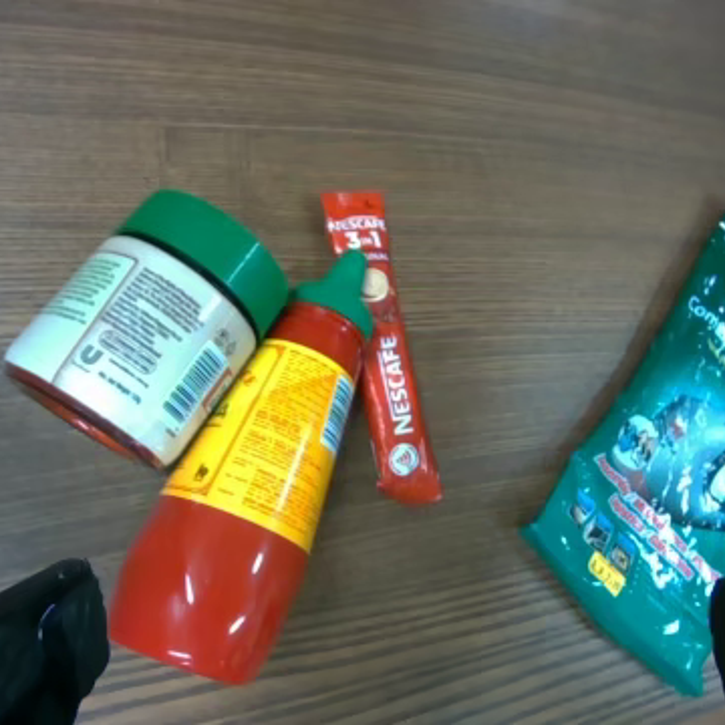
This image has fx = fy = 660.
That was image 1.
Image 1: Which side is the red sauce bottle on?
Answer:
Left
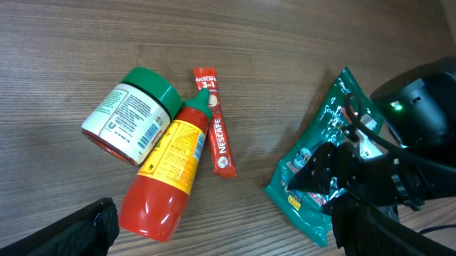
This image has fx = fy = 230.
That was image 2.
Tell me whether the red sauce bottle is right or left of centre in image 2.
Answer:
Left
